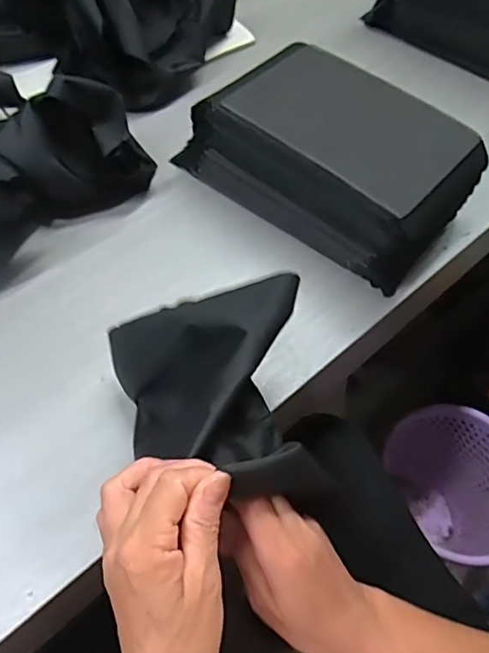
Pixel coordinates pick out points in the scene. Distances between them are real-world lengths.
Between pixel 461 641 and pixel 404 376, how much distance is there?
747 millimetres

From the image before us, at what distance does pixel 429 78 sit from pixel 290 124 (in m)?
0.322

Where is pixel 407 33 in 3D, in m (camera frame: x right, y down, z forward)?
(0.233, -0.418, 0.796)

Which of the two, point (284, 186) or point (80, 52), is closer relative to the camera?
point (284, 186)

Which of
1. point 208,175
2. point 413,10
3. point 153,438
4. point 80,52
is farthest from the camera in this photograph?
point 413,10

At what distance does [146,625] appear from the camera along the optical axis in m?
0.276

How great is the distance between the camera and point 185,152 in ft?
2.106

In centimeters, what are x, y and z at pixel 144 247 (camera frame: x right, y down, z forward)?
(-10.4, -8.2, 56.7)

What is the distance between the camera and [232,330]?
388mm

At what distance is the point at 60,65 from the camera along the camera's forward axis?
693 mm

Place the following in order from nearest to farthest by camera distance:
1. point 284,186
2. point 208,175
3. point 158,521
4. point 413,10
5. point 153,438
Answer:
point 158,521, point 153,438, point 284,186, point 208,175, point 413,10

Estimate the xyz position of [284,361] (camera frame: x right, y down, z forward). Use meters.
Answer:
(0.038, 0.033, 0.527)

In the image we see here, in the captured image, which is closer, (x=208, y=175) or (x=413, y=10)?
(x=208, y=175)

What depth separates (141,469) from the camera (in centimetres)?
33.5

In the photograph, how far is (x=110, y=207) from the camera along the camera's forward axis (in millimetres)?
613

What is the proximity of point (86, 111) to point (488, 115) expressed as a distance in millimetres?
526

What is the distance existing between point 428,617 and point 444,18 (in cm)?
73.3

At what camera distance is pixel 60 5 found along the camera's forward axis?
2.163ft

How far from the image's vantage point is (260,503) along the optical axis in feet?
1.132

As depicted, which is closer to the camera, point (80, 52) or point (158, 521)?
point (158, 521)

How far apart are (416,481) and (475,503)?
134 millimetres

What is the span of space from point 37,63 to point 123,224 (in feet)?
0.891

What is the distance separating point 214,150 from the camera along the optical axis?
1.943 ft
